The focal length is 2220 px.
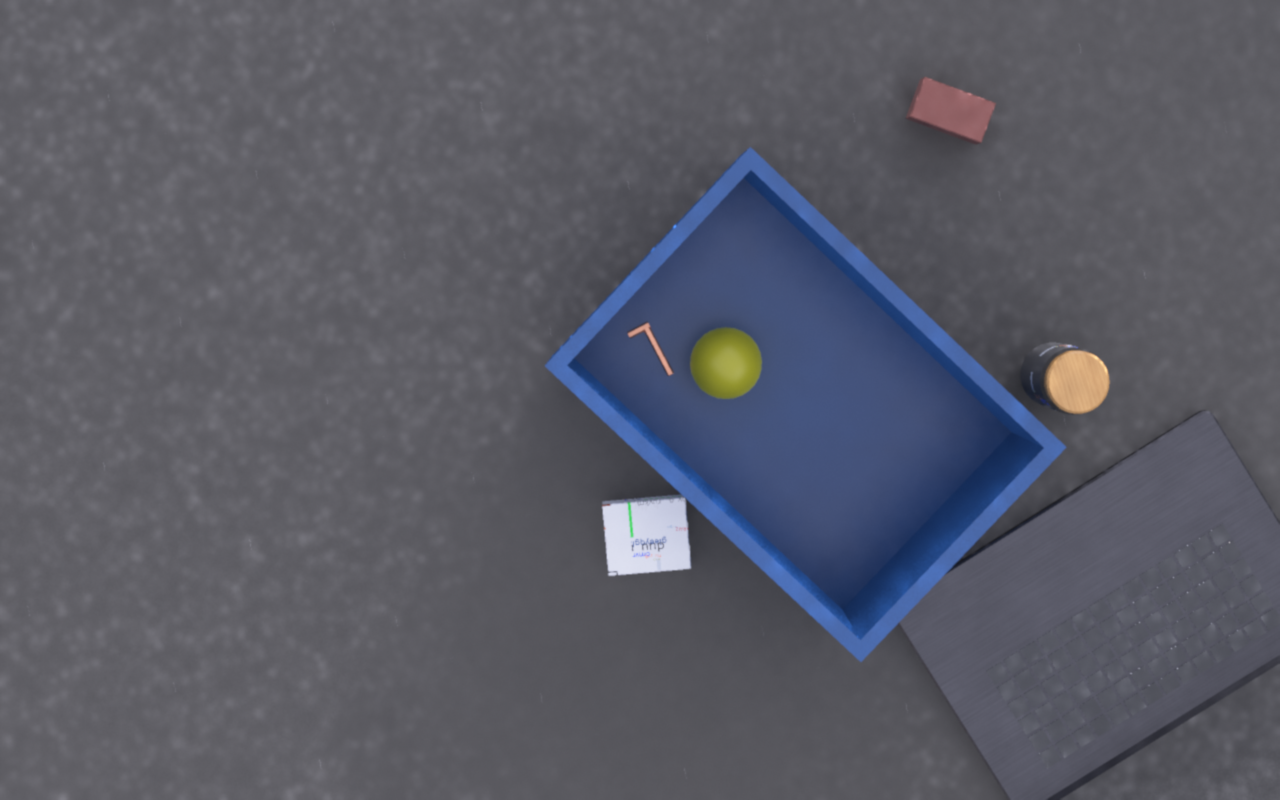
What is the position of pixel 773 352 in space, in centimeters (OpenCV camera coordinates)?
(12.6, -4.5, 209.8)

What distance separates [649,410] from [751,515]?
139 mm

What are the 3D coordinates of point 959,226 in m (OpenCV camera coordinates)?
(0.301, -0.164, 2.094)

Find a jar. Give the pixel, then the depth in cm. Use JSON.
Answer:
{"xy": [1064, 378], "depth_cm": 197.5}

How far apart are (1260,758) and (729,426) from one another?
575 millimetres

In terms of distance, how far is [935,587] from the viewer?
2105 millimetres

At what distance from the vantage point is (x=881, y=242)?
209.4cm

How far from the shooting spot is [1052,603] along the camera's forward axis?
2.106 metres

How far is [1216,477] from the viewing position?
209.9 centimetres

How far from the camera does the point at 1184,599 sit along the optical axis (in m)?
2.106

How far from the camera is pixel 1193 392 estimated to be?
2.105 m

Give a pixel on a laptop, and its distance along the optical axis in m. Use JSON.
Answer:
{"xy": [1122, 634], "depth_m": 2.108}

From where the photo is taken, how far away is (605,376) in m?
2.099

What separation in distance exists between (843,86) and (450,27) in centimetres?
37.2

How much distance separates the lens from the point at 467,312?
2.097 m

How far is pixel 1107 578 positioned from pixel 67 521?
988 millimetres
